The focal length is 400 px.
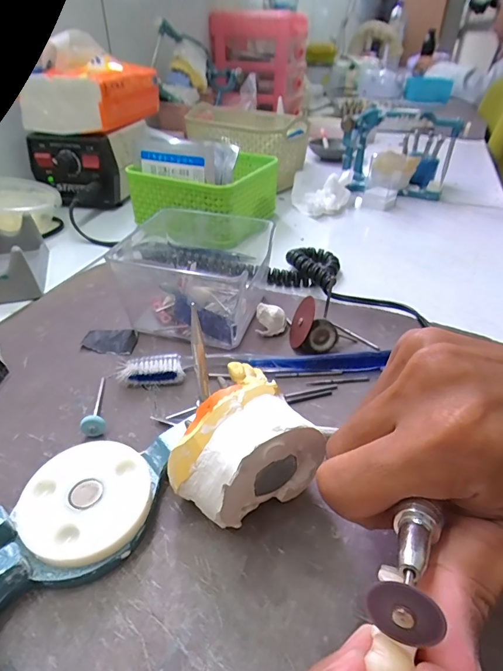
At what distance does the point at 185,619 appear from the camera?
15.2 centimetres

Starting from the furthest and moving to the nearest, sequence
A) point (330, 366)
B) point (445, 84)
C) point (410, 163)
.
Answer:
point (445, 84)
point (410, 163)
point (330, 366)

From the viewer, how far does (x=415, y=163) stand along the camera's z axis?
1.802 feet

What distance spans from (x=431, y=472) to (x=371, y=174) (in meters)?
0.517

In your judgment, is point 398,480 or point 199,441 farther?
point 199,441

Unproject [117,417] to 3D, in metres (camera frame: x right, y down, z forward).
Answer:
(-0.078, 0.048, 0.232)

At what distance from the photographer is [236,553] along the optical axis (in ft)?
0.564

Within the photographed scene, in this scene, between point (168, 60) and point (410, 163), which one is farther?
point (168, 60)

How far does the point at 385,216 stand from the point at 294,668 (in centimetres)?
46.9

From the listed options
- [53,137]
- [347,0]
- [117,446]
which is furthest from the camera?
[347,0]

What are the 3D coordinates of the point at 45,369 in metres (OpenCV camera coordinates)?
(-0.136, 0.023, 0.263)

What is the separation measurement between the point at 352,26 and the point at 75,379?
250.3 cm

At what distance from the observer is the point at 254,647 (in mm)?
146

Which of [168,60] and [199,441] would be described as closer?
[199,441]

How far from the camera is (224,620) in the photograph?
0.152 m

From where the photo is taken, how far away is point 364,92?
1.528 metres

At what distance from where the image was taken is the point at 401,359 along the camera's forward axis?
155mm

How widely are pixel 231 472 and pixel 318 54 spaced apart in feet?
5.617

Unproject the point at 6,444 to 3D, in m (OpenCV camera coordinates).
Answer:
(-0.133, 0.059, 0.216)

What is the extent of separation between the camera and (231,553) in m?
0.172

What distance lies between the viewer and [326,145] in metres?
0.732

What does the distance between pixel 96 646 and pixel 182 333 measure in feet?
0.594

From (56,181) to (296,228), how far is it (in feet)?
0.968
